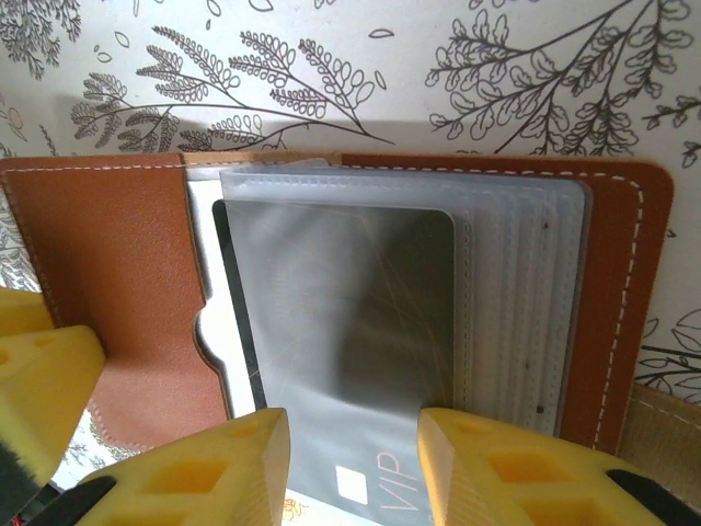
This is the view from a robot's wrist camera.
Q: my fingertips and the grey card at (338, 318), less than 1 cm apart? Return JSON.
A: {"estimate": false}
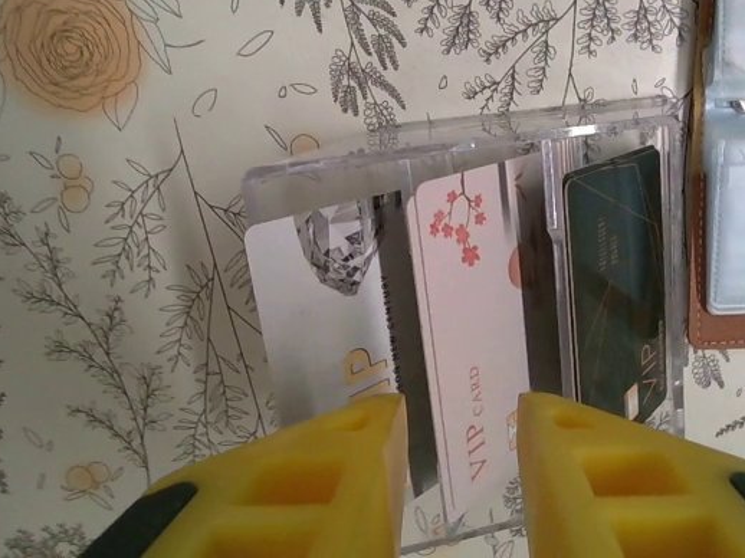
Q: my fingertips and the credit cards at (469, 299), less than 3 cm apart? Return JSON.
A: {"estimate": false}
